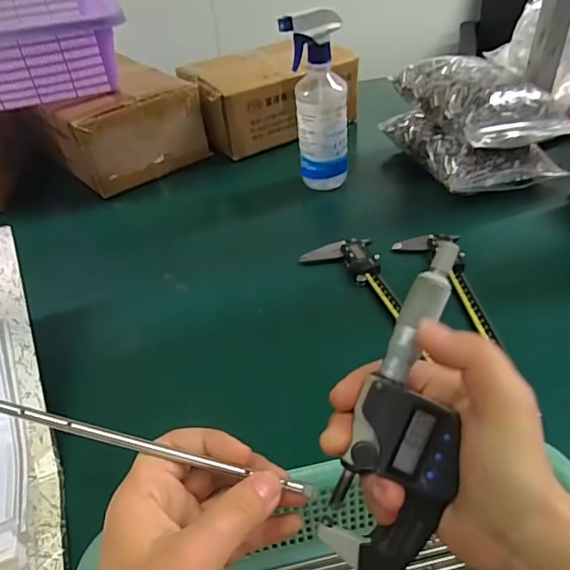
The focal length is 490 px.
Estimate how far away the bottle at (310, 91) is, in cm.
65.9
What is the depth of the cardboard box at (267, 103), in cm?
84.0
